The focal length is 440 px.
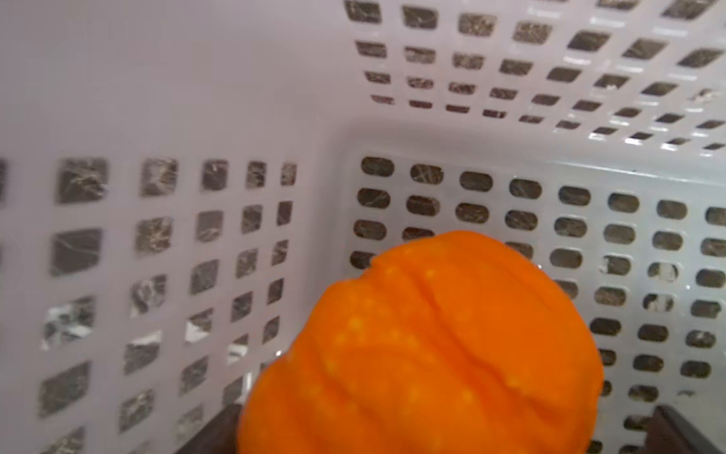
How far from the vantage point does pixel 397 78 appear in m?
0.102

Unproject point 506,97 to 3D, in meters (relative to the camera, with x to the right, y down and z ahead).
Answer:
(0.036, -0.030, 0.103)

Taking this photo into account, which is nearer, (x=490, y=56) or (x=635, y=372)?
(x=490, y=56)

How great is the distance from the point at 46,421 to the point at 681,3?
11.4 cm

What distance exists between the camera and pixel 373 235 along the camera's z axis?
5.64 inches

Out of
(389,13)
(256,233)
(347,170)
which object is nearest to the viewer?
(389,13)

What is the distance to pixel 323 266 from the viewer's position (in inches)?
5.70

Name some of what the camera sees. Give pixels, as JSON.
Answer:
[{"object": "ribbed orange round", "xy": [425, 398]}]

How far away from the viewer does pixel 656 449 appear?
0.276ft

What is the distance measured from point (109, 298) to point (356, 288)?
0.132ft

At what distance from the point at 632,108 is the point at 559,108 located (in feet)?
0.057

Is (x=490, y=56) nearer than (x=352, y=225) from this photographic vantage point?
Yes

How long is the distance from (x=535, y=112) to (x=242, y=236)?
0.079 metres

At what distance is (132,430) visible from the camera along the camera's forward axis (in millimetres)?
94

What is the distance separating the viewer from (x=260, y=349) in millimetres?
130

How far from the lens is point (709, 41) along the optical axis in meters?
0.063

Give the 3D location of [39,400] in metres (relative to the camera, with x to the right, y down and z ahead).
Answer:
(-0.045, 0.023, 0.076)

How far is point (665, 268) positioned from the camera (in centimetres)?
12.9
